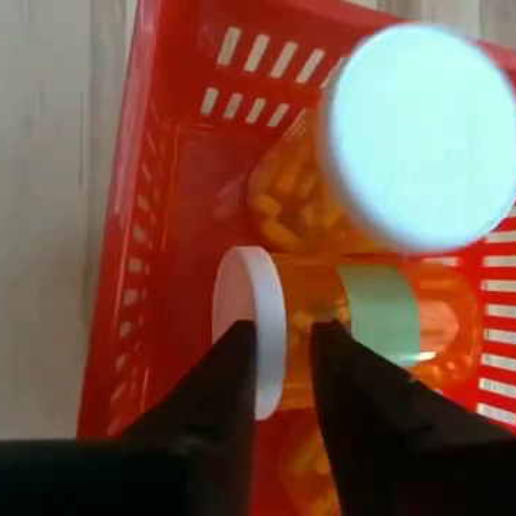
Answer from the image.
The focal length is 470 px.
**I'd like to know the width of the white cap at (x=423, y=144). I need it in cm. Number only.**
4.2

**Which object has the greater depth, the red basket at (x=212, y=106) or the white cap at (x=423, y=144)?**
red basket

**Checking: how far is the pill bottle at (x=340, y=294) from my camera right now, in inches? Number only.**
4.1

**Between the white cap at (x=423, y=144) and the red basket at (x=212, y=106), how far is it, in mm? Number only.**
71

